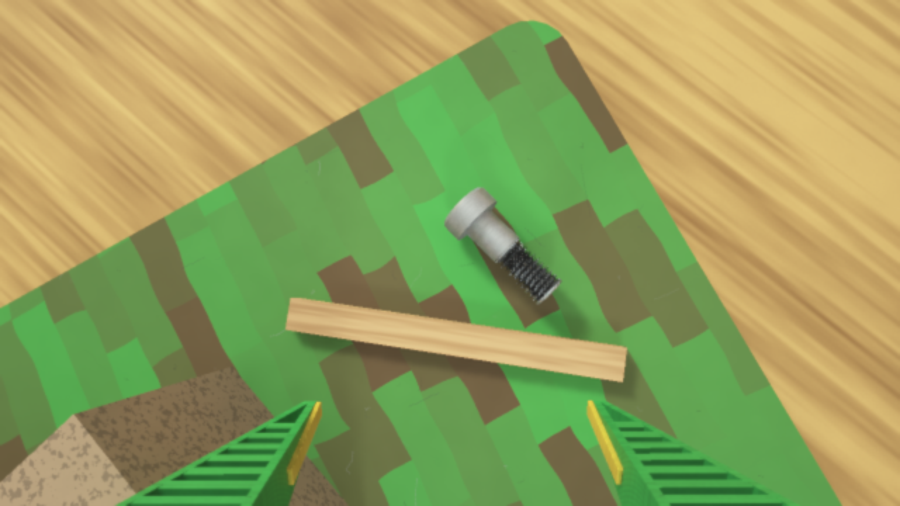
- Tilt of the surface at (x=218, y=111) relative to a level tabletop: 0°
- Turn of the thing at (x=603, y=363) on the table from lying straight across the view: 8°
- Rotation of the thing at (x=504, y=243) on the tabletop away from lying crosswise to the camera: 45°
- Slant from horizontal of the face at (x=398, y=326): 0°
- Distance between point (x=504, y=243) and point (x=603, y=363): 5.2 cm
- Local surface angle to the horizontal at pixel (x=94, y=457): 1°
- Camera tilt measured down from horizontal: 84°
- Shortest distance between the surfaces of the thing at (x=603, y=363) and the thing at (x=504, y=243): 1.1 cm
